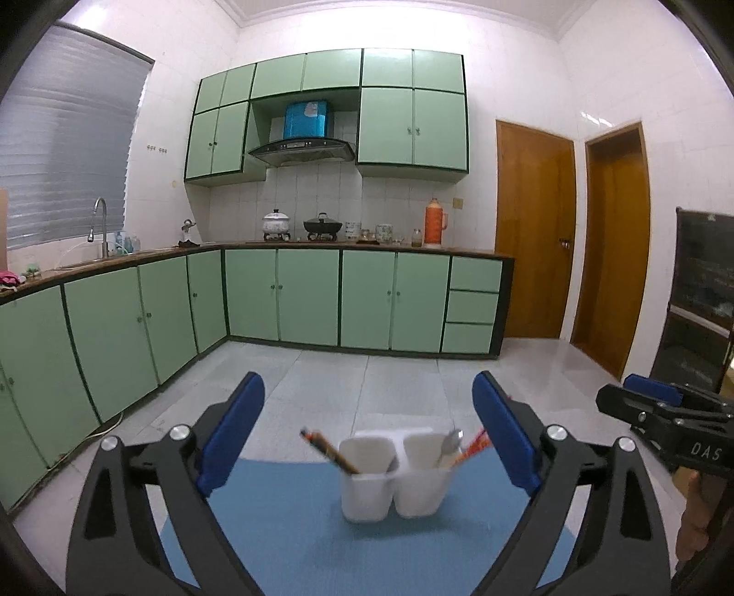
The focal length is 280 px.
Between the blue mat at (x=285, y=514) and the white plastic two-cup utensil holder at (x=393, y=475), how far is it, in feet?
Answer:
0.6 ft
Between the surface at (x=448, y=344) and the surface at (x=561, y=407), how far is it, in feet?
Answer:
3.1 ft
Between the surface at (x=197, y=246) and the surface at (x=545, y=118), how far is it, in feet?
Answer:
10.8 ft
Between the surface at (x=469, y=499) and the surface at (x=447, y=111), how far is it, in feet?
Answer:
7.2 ft
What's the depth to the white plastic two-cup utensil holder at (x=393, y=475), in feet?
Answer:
0.9 ft
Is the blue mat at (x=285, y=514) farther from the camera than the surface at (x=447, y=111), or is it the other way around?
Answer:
the surface at (x=447, y=111)
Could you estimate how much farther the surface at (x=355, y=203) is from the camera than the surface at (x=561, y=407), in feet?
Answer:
3.4 ft
